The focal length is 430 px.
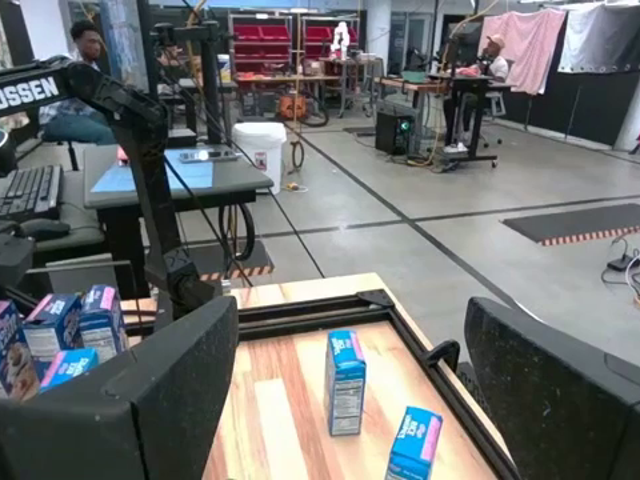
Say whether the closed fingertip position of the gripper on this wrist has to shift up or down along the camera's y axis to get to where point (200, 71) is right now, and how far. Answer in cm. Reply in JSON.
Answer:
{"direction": "up", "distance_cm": 56.8}

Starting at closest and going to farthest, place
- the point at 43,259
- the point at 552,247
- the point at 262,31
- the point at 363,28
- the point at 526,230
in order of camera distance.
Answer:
the point at 43,259, the point at 552,247, the point at 526,230, the point at 262,31, the point at 363,28

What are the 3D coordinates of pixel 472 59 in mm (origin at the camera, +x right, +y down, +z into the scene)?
(1640, -1944, 4634)

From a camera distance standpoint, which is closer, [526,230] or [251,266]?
[251,266]

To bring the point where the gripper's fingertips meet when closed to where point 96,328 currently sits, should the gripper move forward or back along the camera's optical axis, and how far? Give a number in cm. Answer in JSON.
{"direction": "forward", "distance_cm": 43.1}

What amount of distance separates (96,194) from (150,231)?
0.431 m

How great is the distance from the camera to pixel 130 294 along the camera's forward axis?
1.003 m

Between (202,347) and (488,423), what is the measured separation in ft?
1.994

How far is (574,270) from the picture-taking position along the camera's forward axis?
2.758m

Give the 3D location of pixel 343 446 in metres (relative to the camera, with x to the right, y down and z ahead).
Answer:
(0.030, 0.271, 0.564)

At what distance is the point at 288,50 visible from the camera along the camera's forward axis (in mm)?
5338

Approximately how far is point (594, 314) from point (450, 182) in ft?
7.206

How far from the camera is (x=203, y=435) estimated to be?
0.090m

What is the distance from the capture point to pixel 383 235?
316.5cm

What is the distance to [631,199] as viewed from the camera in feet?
12.806

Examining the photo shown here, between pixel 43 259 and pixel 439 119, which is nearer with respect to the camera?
pixel 43 259

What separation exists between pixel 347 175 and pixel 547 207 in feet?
6.238

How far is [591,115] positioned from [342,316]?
591.3cm

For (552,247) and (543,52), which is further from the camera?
(543,52)

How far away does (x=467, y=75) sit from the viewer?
4.457 metres

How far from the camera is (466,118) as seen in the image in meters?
4.885

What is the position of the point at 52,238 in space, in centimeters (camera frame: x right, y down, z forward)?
(-59.6, -0.4, 94.2)

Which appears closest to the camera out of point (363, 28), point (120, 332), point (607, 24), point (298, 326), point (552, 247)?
point (120, 332)

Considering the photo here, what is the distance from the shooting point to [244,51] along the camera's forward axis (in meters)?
5.191

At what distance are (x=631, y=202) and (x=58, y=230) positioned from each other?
443.7 centimetres

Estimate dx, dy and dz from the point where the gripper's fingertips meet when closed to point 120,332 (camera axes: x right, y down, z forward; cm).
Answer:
(-28.4, 10.9, 47.6)

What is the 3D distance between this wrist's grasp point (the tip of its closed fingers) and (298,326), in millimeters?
683
